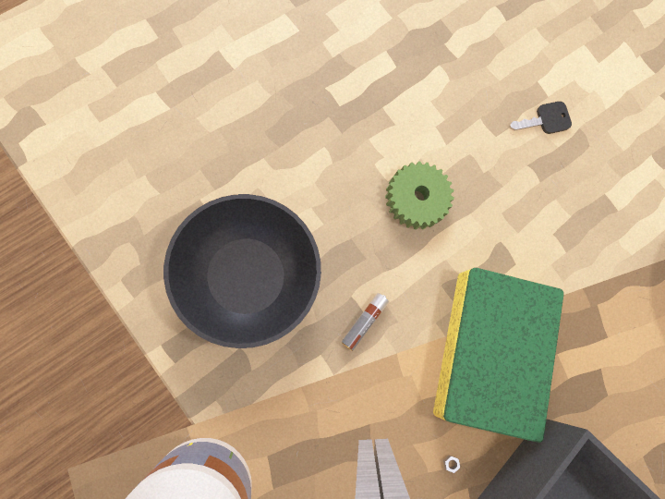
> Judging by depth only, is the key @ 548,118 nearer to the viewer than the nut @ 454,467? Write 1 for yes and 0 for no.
0
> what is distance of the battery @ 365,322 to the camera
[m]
Around 0.371m
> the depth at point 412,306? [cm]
Around 38.8cm
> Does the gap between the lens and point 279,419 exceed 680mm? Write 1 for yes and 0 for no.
0
